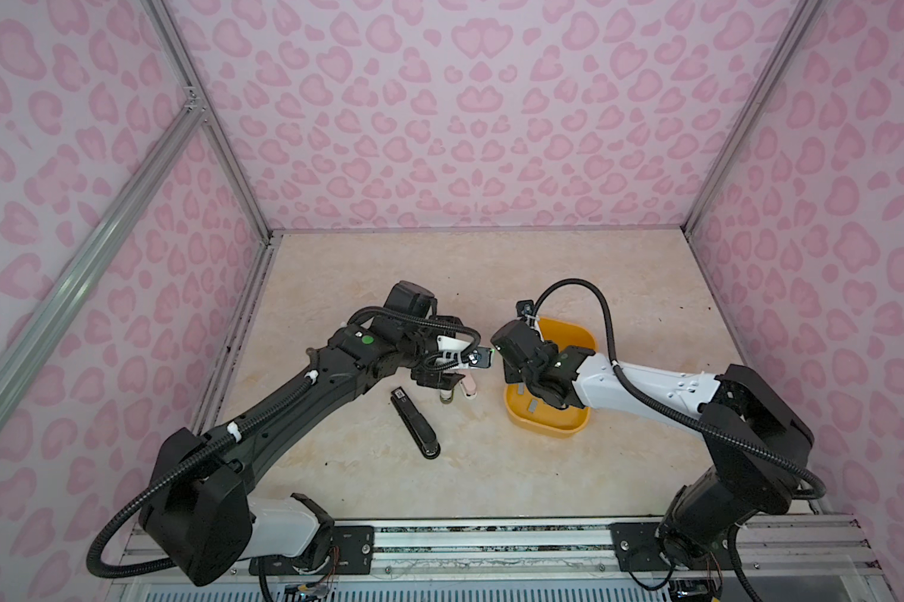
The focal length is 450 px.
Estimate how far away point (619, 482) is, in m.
0.823
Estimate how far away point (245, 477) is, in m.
0.428
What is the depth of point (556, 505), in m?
0.801
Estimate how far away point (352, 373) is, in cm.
53.8
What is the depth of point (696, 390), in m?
0.497
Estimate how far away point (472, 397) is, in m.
0.915
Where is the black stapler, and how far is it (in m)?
(421, 430), 0.848 m
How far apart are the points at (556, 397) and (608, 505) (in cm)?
32.4
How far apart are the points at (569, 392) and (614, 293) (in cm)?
53.9
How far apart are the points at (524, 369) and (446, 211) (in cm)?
62.6
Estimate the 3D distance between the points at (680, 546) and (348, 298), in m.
0.807
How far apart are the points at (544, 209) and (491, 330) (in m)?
0.394
